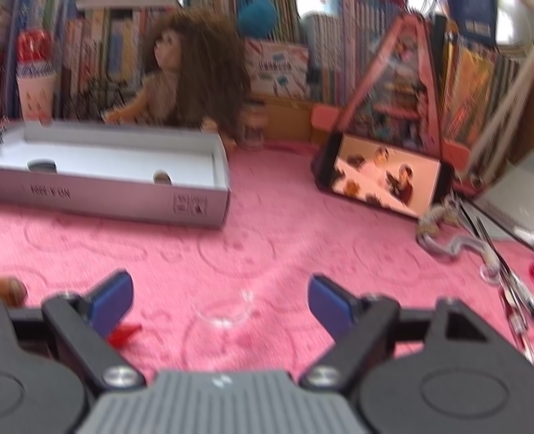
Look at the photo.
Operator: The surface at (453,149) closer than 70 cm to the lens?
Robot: yes
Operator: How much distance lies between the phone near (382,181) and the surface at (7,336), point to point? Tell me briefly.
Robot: Just about 40.4 cm.
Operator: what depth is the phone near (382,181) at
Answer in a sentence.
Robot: It's roughly 40.3 cm from the lens.
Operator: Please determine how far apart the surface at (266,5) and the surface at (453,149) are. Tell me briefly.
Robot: About 40.4 cm apart.
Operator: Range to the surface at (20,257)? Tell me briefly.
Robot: Approximately 19.1 cm.
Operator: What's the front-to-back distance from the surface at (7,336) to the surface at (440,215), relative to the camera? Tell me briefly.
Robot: About 29.4 cm.
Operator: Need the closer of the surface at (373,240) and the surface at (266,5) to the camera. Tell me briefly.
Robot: Looks like the surface at (373,240).
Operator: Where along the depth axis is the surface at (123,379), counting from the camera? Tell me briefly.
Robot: About 5.4 cm.
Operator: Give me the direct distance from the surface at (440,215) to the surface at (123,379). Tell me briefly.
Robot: 36.9 cm or so.
